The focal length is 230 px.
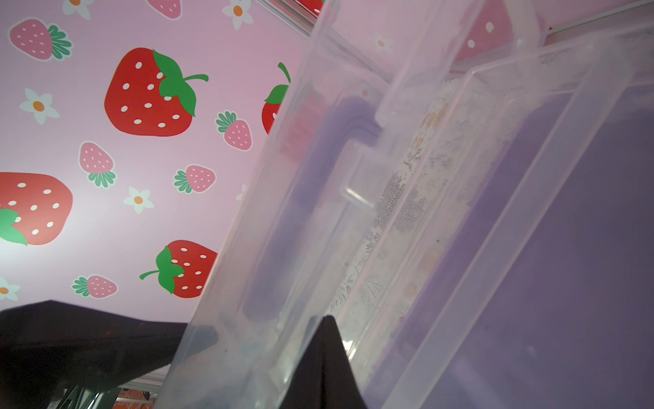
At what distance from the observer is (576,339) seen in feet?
0.48

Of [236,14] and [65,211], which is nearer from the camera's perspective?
[236,14]

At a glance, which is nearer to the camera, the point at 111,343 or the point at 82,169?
the point at 111,343

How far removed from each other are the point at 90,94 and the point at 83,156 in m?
0.13

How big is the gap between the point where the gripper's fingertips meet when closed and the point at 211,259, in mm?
639

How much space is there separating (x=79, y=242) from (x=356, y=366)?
27.53 inches

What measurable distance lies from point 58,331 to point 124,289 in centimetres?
68.3

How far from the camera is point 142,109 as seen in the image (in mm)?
513

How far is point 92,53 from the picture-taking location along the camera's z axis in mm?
469

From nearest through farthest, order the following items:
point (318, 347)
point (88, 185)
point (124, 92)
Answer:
point (318, 347) → point (124, 92) → point (88, 185)

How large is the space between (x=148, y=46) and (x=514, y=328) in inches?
28.42

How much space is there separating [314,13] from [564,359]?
614 mm

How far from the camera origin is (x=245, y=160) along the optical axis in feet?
1.93

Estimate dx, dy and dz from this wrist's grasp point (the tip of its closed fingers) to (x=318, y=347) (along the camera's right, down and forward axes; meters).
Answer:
(-0.001, -0.005, -0.019)

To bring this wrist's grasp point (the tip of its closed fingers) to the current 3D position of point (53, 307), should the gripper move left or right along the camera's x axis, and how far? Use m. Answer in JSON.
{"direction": "left", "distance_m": 0.123}

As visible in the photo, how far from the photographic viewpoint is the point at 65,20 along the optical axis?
448mm

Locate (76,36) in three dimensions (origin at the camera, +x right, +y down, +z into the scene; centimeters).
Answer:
(-49.4, -30.5, 45.8)

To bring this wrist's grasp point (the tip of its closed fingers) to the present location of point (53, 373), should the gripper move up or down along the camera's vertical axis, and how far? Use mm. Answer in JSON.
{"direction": "down", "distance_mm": 28}

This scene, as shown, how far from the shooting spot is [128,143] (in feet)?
1.72

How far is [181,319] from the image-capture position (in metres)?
0.67

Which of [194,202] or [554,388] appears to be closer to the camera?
[554,388]

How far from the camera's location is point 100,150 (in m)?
0.52

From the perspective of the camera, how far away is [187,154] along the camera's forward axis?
0.56 metres

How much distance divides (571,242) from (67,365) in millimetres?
312

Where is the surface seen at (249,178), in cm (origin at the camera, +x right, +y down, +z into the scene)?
(-19.4, -5.2, 60.5)

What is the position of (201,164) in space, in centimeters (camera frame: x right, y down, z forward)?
(-30.2, -8.0, 56.9)

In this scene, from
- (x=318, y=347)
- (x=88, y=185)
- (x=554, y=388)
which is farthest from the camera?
(x=88, y=185)
